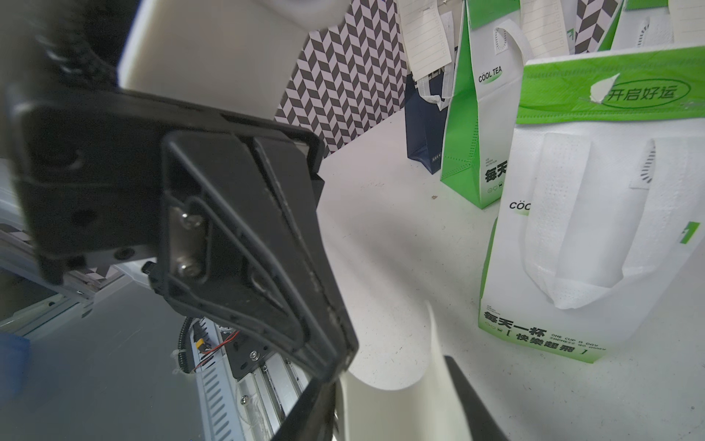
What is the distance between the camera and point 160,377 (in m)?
0.359

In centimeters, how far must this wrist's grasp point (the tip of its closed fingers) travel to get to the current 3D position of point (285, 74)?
11.8

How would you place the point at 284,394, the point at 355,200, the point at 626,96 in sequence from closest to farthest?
1. the point at 626,96
2. the point at 284,394
3. the point at 355,200

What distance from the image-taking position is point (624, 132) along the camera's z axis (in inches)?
5.69

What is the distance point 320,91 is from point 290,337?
25.21 inches

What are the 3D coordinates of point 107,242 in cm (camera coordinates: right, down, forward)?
(-8.6, 0.4, 8.1)

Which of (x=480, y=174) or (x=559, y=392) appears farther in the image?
(x=480, y=174)

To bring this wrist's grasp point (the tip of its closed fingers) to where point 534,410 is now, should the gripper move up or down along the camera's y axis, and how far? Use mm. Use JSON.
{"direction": "down", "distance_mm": 121}

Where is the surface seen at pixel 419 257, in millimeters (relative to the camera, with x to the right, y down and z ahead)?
(81, 42, 395)

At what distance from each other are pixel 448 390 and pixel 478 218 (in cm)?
38.8

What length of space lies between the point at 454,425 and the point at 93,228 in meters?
0.121

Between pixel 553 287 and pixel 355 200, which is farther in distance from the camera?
pixel 355 200

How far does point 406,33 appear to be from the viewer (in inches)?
14.52

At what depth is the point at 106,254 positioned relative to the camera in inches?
3.25

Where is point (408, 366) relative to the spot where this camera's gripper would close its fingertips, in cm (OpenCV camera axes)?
(4.3, 10.3, 20.4)

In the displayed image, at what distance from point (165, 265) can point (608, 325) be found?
32.1 centimetres

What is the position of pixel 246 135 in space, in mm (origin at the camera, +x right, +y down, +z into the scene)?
(-43, -31, 87)

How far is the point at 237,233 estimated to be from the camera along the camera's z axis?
0.074 metres

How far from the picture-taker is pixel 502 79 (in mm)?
321

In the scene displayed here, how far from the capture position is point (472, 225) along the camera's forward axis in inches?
16.34

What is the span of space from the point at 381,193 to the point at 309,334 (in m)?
0.450

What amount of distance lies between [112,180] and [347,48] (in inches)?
25.66

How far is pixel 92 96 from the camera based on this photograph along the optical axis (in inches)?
2.53

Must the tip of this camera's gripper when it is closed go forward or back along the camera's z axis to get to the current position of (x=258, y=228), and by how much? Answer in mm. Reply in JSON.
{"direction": "back", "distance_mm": 21}

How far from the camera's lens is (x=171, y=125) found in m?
0.073

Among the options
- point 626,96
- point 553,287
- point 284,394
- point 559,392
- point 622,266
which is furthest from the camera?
point 284,394

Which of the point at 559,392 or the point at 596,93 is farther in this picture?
the point at 559,392
